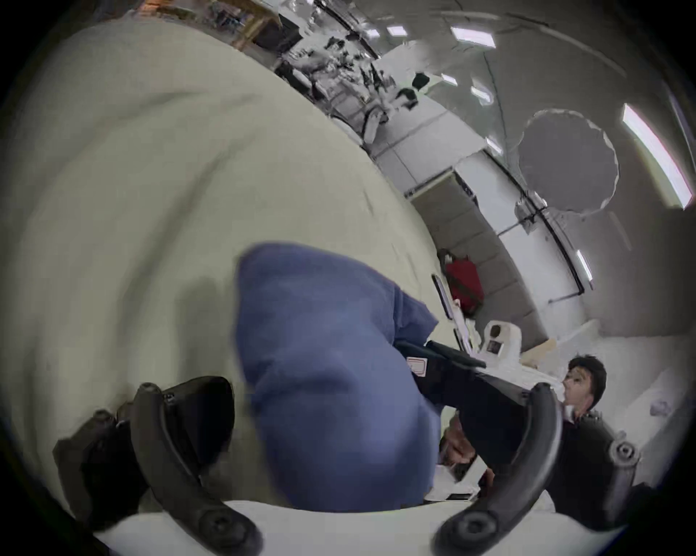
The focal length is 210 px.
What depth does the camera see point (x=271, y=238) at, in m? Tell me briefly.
Maybe 0.159 meters.
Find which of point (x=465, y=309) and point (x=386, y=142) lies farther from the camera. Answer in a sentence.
It's point (x=386, y=142).
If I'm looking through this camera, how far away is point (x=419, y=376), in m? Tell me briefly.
Around 0.162 meters.
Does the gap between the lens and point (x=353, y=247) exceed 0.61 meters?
No.
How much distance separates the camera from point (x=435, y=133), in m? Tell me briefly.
Looks like 2.465 meters.
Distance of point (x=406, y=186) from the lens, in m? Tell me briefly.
Maybe 2.698 meters.
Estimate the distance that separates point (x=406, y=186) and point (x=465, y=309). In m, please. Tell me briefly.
Roughly 2.398 meters.
